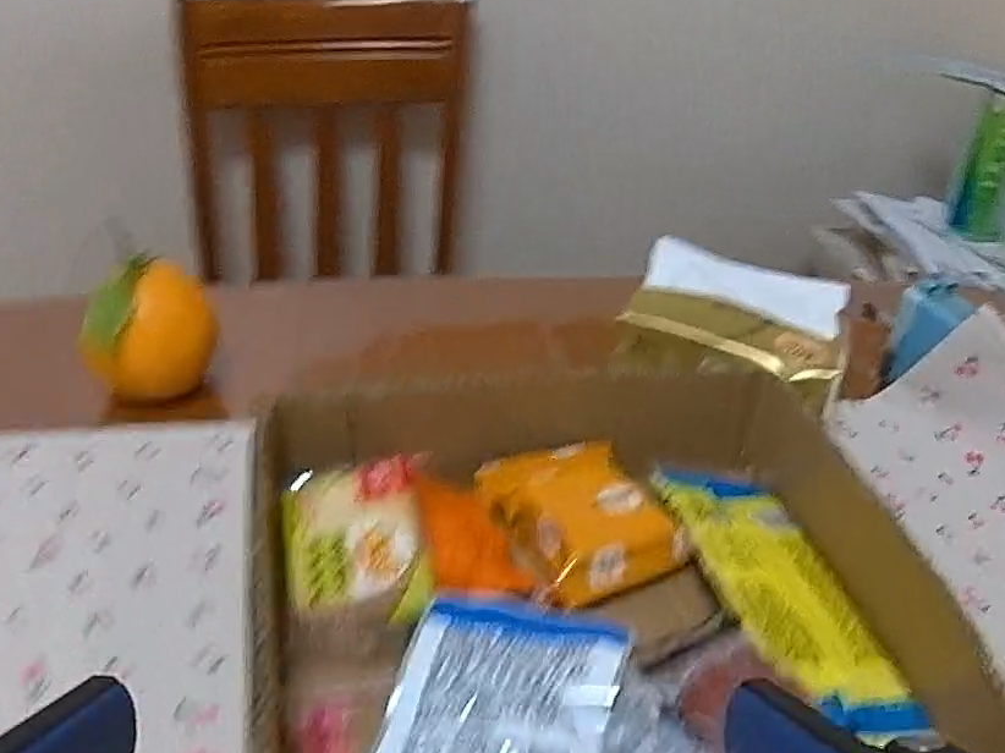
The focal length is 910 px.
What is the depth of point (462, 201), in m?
1.287
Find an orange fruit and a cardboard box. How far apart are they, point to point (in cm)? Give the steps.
Orange fruit: pixel (150, 324), depth ≈ 47.7 cm
Cardboard box: pixel (742, 424), depth ≈ 44.6 cm
Gap across the image ≈ 31.7 cm
Depth gap = 47.7 − 44.6 = 3.1 cm
Distance = √(gap across the image² + depth gap²) = √(31.7² + 3.1²) = 31.9 cm
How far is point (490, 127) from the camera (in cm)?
122.4
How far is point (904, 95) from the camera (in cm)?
124.3
